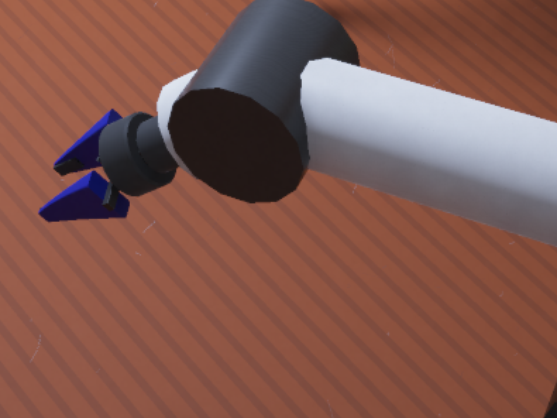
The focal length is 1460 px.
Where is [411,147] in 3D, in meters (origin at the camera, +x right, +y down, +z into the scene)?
(0.088, -0.041, 0.973)

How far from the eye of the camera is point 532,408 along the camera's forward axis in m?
1.282

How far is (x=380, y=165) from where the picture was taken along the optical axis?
98.8cm

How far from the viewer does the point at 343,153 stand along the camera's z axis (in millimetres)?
998

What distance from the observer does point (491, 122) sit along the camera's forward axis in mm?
965

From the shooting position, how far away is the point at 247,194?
104.9 cm

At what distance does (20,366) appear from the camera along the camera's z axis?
131.2 cm

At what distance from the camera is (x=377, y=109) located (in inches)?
38.84

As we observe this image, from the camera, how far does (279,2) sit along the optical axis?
1054mm

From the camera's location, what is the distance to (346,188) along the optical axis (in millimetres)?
1474
